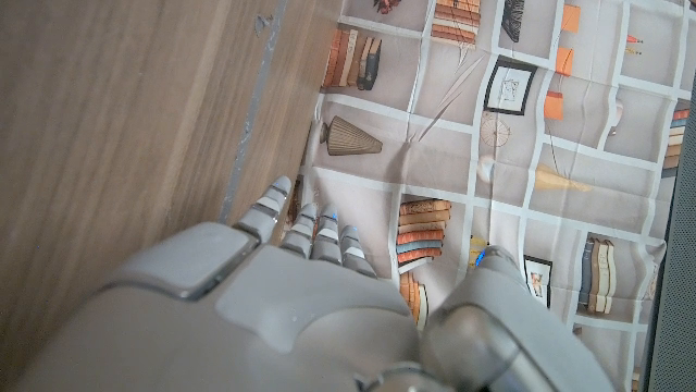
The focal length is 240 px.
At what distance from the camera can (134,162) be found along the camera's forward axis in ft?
0.40

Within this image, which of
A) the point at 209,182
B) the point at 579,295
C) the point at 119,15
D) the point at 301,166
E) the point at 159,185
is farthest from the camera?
the point at 579,295

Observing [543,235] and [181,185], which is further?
[543,235]

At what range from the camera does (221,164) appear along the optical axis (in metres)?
0.20

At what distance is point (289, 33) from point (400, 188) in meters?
0.34

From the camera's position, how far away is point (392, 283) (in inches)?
19.66

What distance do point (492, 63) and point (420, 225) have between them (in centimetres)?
36.9

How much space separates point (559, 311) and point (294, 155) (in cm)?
66.5

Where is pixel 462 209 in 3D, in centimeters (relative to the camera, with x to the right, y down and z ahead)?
(23.3, 1.0, 50.9)

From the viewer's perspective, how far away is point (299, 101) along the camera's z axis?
381 millimetres

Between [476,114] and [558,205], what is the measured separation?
26.5cm

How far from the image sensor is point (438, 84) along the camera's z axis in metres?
0.53

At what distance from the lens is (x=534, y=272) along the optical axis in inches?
21.22

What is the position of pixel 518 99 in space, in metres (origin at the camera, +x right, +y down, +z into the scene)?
(0.378, -0.220, 0.550)

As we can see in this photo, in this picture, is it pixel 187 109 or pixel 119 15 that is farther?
pixel 187 109

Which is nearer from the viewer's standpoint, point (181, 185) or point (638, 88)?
point (181, 185)

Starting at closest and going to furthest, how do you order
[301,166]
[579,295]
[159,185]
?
1. [159,185]
2. [301,166]
3. [579,295]

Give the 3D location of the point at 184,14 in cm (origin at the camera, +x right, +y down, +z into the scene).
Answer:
(-9.0, -9.4, 12.9)

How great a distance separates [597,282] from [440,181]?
43.1 cm

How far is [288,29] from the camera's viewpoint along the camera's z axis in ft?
0.90

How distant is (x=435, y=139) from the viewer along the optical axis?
1.738 feet

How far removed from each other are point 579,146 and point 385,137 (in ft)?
1.45

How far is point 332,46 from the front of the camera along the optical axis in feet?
1.71
